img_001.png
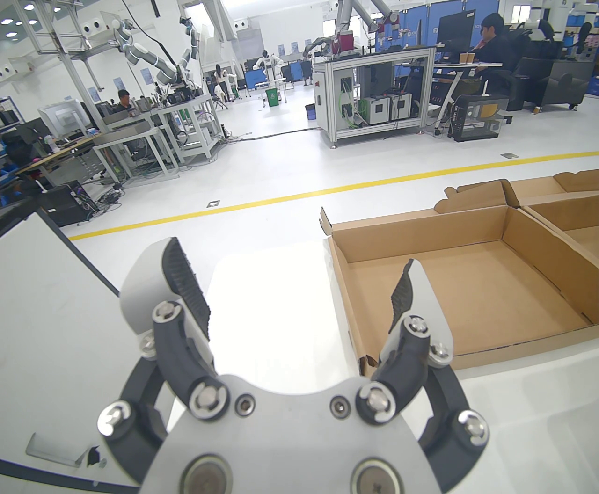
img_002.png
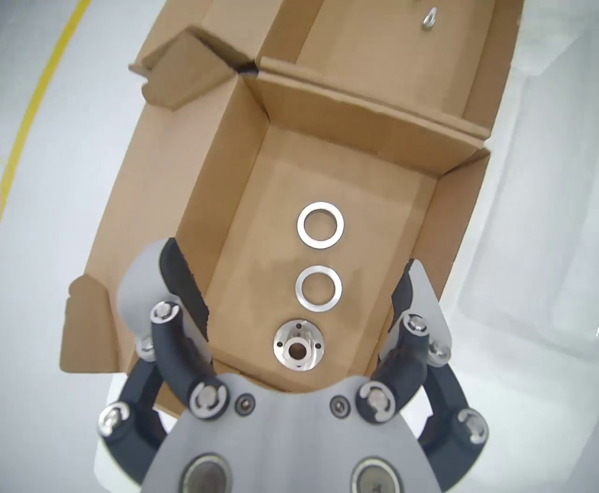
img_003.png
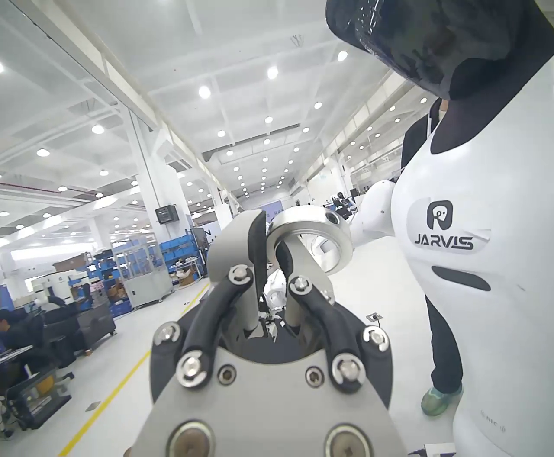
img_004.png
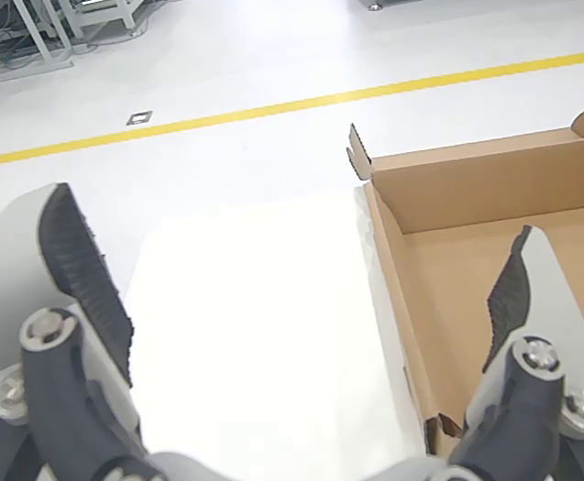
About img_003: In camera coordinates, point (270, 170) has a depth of 8.33 meters.
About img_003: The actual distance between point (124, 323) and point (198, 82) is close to 5.87 meters.
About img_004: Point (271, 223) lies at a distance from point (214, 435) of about 0.22 meters.
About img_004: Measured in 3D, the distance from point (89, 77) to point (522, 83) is 2.61 meters.
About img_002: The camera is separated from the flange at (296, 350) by 0.25 meters.
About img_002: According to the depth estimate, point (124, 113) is 0.40 meters from the camera.
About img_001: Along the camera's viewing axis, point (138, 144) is 3.49 meters out.
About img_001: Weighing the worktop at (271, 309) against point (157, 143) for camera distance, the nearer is the worktop at (271, 309).
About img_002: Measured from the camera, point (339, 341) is 0.25 meters away.
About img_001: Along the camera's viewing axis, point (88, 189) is 3.27 meters out.
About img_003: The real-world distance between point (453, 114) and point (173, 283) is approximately 7.80 meters.
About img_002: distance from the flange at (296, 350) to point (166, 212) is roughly 0.20 meters
